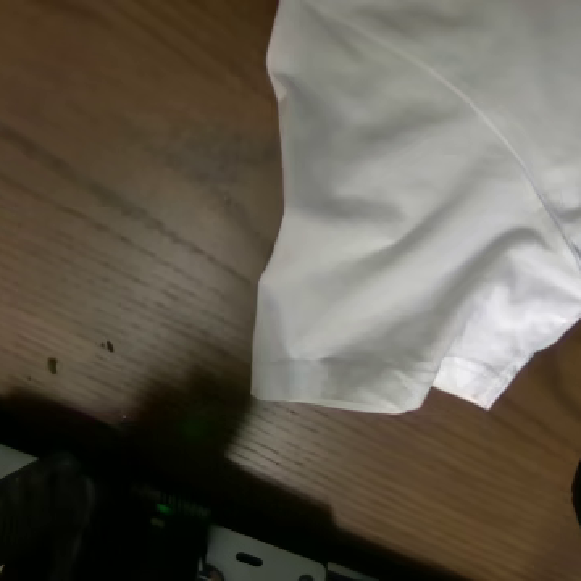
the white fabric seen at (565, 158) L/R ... right
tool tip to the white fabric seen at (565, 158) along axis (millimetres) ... 191
